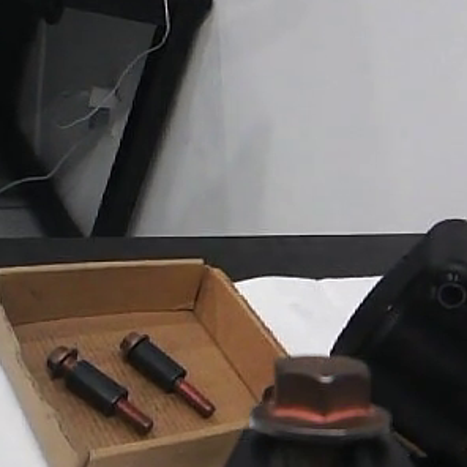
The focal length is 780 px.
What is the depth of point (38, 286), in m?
0.490
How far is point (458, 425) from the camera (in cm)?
27.0
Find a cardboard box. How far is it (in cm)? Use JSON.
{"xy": [134, 459], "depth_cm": 39.8}
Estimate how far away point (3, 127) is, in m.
2.014
